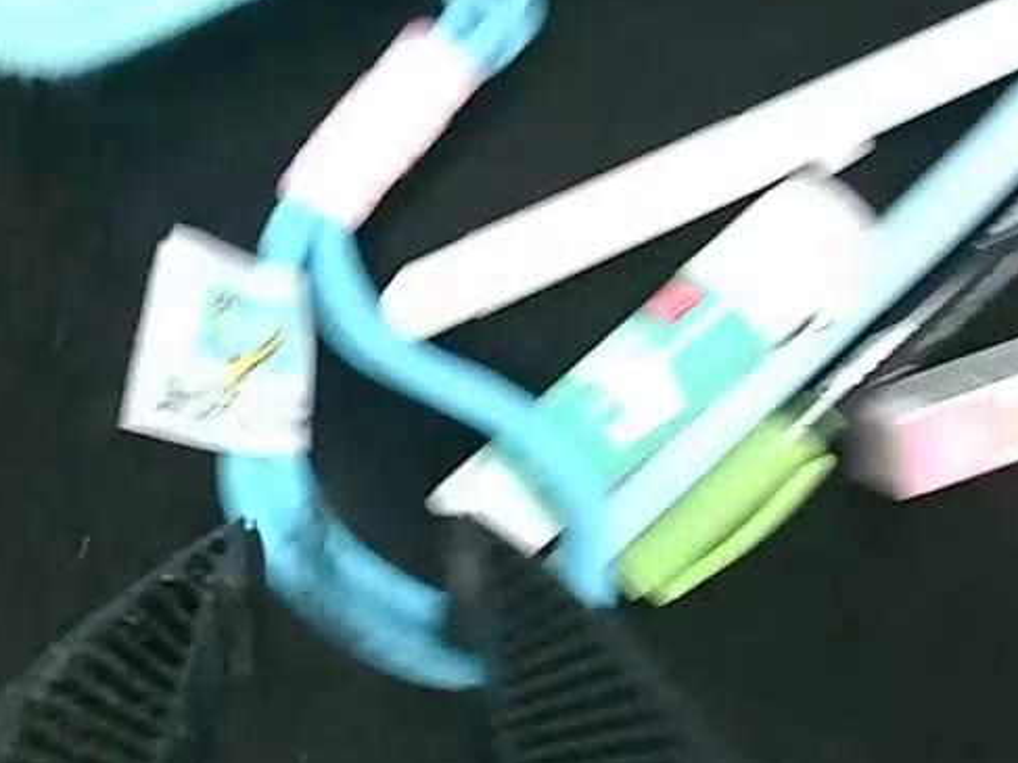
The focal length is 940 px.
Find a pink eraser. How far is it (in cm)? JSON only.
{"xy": [941, 419], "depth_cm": 16.8}
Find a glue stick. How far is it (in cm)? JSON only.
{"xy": [692, 345], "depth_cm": 16.0}
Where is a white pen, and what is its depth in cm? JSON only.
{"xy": [692, 162], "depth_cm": 16.2}
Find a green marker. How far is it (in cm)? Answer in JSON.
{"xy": [722, 515], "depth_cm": 16.8}
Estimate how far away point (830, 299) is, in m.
0.163
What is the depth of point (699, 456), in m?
0.165
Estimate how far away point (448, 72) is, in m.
0.154
